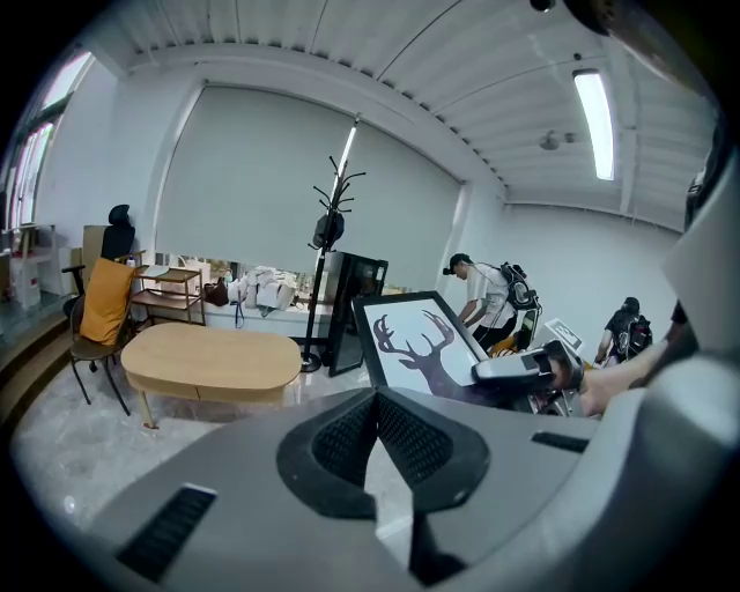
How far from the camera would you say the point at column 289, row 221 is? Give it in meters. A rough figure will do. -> 1.5 meters.
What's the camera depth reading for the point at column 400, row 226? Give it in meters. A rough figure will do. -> 2.0 meters.
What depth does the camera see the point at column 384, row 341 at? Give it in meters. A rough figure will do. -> 0.2 meters.
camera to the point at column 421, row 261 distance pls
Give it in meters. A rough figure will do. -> 2.3 meters.
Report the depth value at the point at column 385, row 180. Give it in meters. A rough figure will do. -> 1.7 meters.
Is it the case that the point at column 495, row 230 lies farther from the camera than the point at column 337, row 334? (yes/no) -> Yes.
